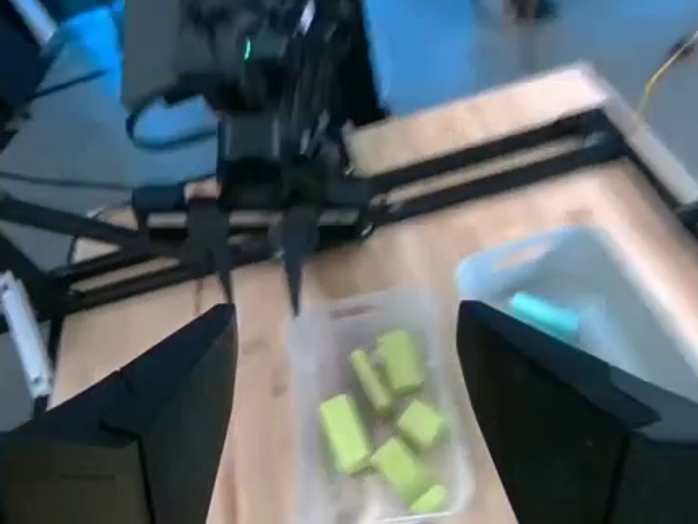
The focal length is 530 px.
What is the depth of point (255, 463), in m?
0.515
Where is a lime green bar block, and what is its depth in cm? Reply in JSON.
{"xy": [338, 412], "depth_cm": 48.7}
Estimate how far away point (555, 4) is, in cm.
229.4
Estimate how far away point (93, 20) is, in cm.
336.4
